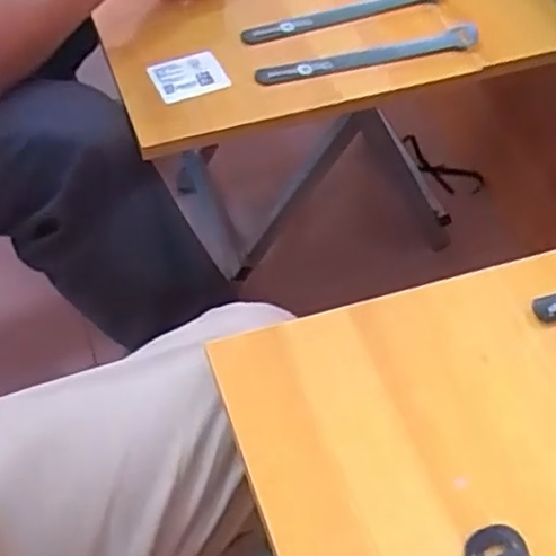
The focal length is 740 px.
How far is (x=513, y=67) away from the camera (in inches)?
26.01

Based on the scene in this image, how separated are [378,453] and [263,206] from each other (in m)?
0.86

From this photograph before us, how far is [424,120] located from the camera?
1.22m

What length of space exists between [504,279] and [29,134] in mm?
365

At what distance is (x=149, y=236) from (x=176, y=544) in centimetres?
27.6

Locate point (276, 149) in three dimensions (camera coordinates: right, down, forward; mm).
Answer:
(-4, -195, 1139)

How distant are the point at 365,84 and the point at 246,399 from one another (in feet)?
1.05

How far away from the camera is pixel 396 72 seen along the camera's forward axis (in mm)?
644

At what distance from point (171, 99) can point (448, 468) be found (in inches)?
14.81

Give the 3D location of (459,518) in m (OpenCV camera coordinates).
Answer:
(0.100, 0.134, 0.406)

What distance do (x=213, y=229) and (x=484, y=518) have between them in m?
0.95

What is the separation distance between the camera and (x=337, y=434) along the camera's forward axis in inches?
16.76

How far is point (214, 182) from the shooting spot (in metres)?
1.22

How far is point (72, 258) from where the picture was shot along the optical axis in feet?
2.09

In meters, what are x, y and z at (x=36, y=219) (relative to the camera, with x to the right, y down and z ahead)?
(-0.200, -0.048, 0.605)

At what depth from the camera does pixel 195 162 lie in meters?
1.18

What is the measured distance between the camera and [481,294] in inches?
19.53

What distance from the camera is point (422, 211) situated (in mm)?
1130
